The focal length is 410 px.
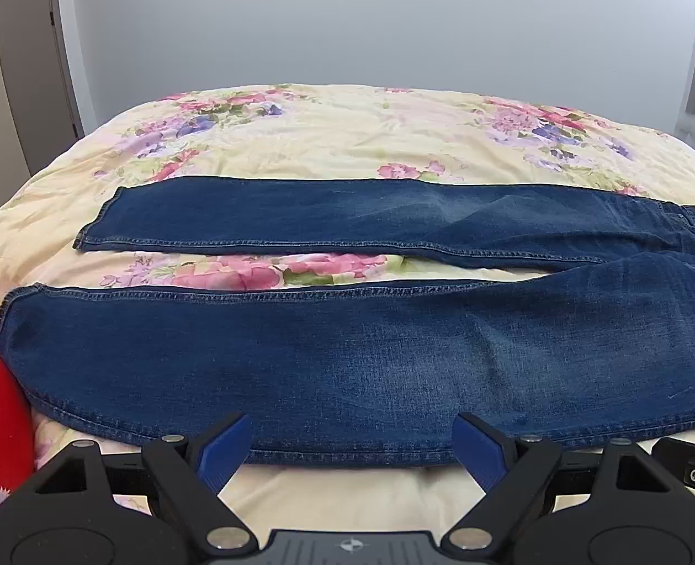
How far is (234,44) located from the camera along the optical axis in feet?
6.658

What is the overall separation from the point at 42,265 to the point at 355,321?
443 mm

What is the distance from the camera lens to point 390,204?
1.790ft

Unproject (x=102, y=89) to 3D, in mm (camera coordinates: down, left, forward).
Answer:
(-1414, 1721, 2316)

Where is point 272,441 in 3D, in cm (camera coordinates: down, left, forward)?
(11.3, 5.4, 27.8)

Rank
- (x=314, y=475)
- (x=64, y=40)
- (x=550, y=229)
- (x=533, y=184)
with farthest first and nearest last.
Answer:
1. (x=64, y=40)
2. (x=533, y=184)
3. (x=550, y=229)
4. (x=314, y=475)

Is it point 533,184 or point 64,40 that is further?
point 64,40

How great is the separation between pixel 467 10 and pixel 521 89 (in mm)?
505

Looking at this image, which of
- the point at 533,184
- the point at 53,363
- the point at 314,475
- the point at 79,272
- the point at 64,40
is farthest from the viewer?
the point at 64,40

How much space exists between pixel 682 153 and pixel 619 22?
1311mm

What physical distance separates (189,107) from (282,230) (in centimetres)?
69.4

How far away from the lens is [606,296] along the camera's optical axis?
36.1 centimetres

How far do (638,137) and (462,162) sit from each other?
0.645m

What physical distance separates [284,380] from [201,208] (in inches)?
12.68

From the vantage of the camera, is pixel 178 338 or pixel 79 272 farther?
pixel 79 272

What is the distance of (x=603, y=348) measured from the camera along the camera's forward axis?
34.6cm

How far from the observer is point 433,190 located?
58.2 cm

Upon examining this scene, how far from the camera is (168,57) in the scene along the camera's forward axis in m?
2.128

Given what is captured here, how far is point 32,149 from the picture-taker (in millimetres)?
1953

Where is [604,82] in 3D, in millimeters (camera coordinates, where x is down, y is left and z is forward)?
(-1105, -1357, 1699)

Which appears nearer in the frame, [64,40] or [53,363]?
[53,363]

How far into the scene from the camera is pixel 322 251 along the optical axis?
0.468 metres

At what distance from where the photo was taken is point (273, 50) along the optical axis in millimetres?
2016
